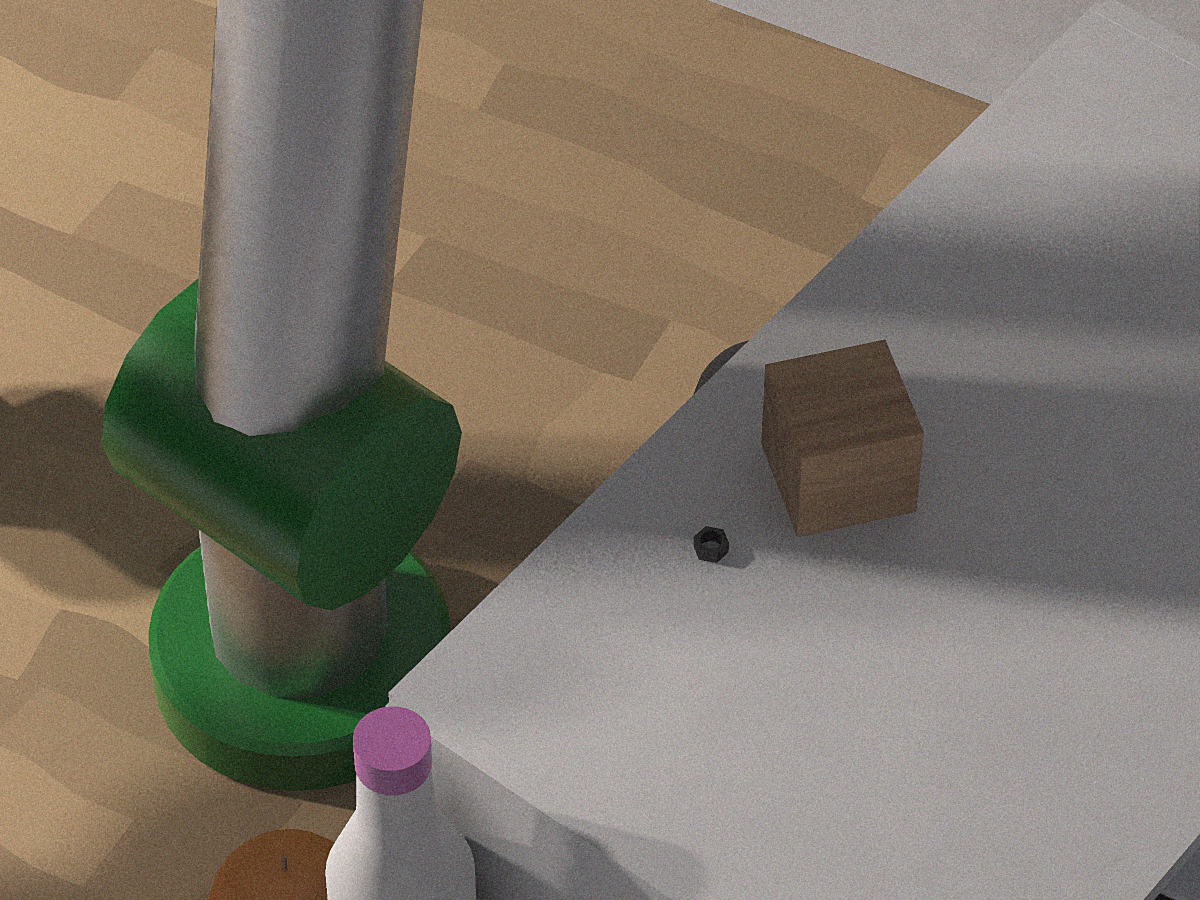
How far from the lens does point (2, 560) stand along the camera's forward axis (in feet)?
6.39

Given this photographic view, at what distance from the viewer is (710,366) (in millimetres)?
1955

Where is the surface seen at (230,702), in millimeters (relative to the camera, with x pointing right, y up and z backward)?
(-164, -112, -1856)

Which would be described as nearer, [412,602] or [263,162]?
[263,162]

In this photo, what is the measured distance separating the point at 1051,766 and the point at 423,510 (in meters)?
0.30

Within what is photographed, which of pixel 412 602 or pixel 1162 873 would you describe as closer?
pixel 1162 873

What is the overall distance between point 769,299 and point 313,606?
1.264 feet

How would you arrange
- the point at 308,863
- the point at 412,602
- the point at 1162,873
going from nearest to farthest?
the point at 1162,873
the point at 308,863
the point at 412,602

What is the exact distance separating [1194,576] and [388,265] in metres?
0.35

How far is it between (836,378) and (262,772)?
1.095 ft

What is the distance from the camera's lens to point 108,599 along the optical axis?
1.94 m

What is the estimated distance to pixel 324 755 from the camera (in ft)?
6.05

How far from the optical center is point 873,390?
1.71m

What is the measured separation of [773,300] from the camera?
80.72 inches

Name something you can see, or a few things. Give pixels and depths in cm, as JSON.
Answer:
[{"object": "block", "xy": [841, 438], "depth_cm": 169.1}]

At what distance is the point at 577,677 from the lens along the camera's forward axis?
1680mm

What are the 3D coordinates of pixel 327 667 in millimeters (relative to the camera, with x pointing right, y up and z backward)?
(-120, -96, -1845)

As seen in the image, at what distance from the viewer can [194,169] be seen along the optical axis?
2.10 m
